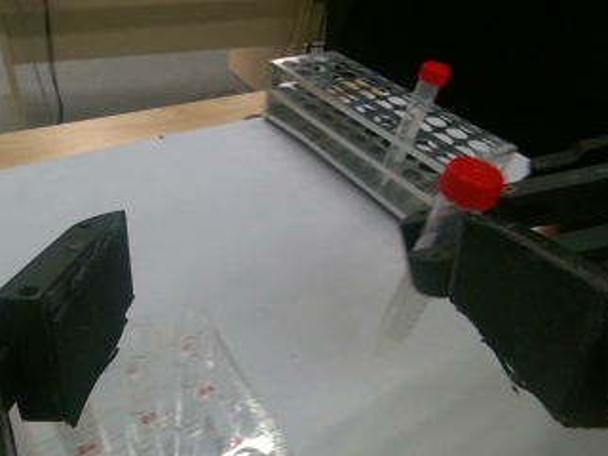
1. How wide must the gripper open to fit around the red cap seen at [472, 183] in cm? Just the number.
2.0
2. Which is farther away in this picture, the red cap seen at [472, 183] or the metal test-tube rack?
metal test-tube rack
